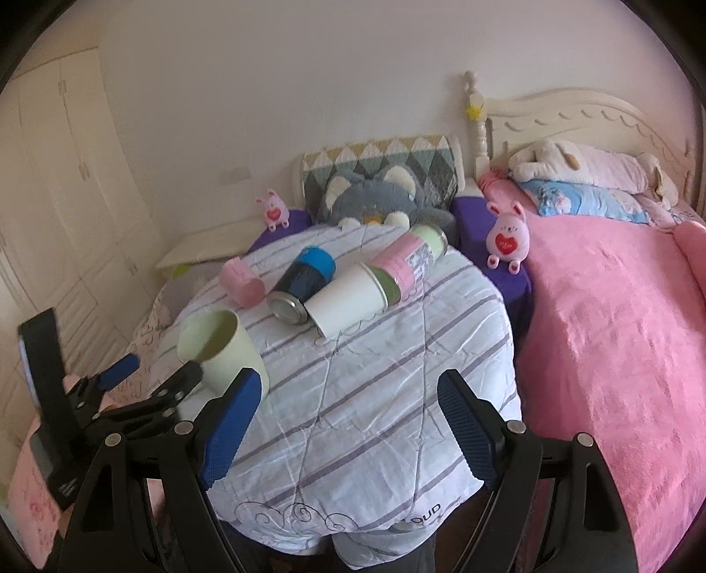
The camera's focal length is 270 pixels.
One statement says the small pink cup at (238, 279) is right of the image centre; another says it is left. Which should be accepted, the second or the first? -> the second
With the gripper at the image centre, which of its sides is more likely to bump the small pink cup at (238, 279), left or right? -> left
